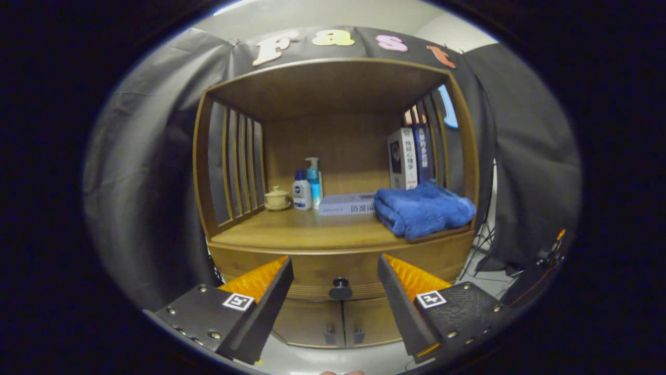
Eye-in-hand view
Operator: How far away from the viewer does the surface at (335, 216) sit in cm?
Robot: 43.7 centimeters.
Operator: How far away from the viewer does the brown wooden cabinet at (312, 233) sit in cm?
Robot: 33.1 centimeters.
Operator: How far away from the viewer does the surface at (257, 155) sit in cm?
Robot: 57.5 centimeters.
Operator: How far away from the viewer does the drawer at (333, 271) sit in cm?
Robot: 26.2 centimeters.
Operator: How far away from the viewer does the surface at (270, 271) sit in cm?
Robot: 11.4 centimeters.
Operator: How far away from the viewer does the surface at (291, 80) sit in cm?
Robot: 29.3 centimeters.
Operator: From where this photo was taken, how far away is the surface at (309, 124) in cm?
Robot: 58.2 centimeters.
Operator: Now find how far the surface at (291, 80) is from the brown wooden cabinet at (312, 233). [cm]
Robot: 38.8 centimeters.
